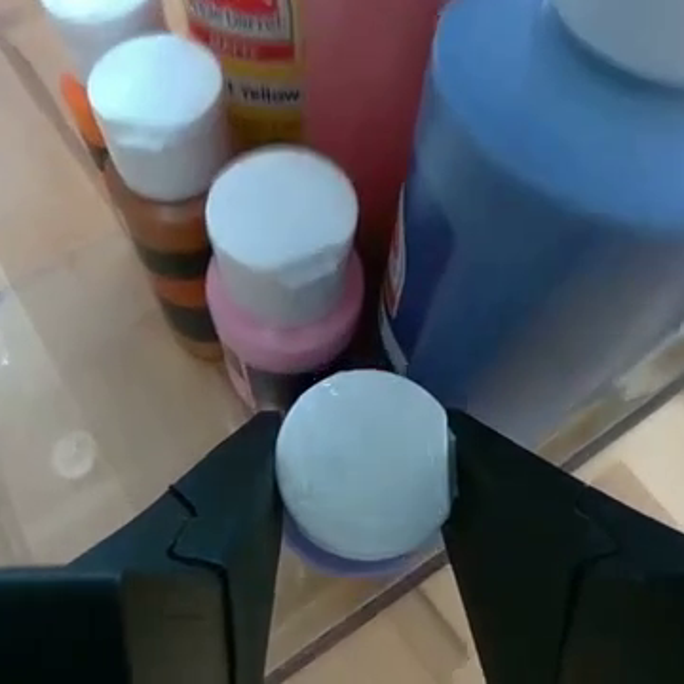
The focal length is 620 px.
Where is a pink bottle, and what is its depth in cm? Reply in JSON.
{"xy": [284, 278], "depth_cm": 10.5}
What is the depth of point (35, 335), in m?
0.21
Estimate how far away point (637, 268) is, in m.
0.07
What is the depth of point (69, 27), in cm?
13.1
